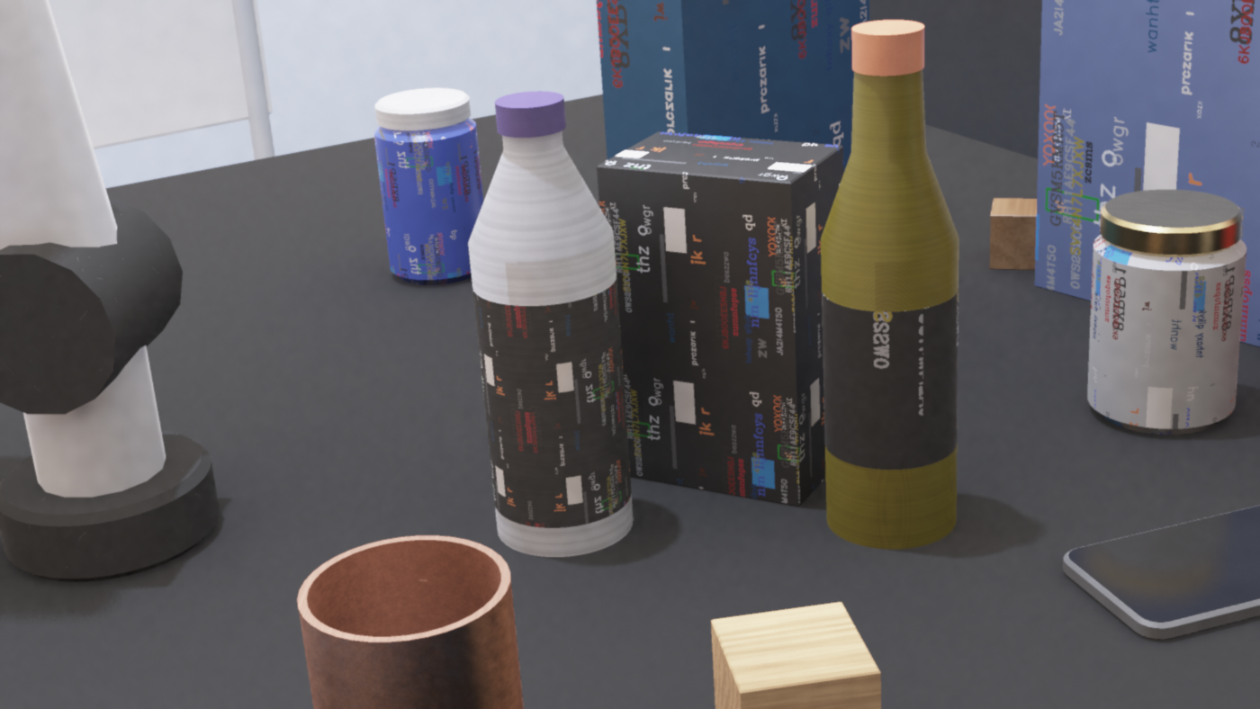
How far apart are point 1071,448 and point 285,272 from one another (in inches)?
22.74

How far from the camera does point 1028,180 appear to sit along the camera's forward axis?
129.9 centimetres

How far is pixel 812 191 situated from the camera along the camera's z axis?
0.795 m

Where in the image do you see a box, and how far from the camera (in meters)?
(723, 309), 0.812 meters

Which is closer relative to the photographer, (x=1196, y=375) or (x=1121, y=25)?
(x=1196, y=375)

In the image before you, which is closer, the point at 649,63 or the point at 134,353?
the point at 134,353

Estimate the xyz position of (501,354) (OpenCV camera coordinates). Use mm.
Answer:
(-57, 0, 771)

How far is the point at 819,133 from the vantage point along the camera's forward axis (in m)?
1.013

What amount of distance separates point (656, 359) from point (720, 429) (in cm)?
4.6

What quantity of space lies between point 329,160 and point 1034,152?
63.7cm

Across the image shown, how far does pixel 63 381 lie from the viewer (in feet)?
2.539

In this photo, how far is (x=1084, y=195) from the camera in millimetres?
1040

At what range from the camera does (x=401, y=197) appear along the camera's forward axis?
1.138m

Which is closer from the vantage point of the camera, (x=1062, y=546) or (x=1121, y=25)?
(x=1062, y=546)

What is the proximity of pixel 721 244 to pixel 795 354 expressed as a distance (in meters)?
0.061

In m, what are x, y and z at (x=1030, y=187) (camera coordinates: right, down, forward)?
(0.295, -0.123, 1.282)

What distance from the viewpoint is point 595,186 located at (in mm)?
1354

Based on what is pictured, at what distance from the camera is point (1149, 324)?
33.72 inches
